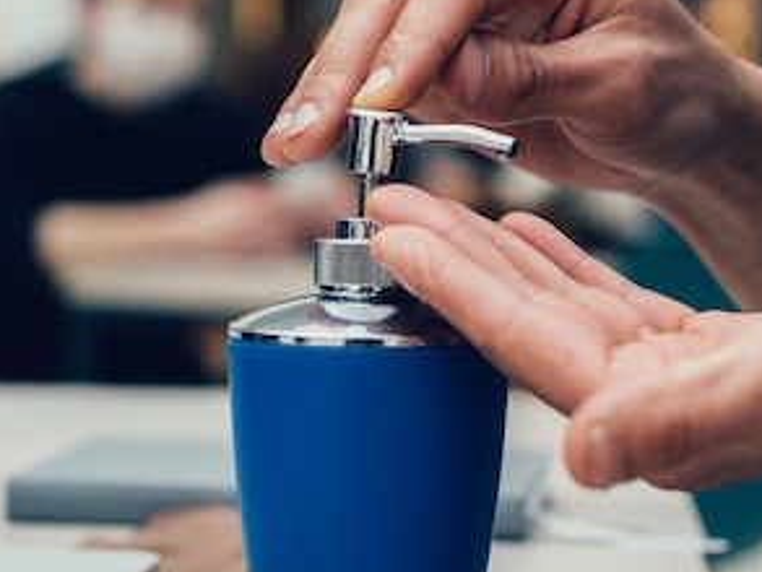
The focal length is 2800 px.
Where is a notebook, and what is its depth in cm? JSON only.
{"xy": [198, 484], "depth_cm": 109.3}
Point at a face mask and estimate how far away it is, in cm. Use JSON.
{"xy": [141, 53], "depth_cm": 320.1}
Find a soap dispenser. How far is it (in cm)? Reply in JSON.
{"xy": [367, 464], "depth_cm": 79.0}
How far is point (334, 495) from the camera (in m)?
0.794
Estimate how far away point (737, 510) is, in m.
1.568
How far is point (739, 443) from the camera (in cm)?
74.9
